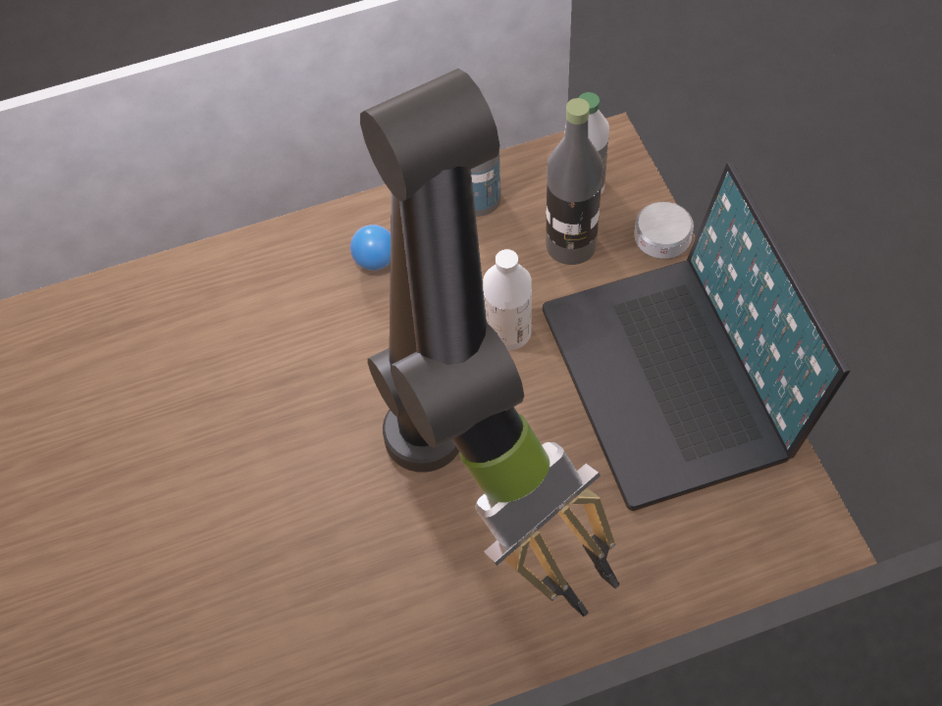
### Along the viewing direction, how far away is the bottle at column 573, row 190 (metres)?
1.78

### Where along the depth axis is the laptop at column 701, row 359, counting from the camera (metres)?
1.82

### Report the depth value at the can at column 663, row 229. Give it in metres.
1.91

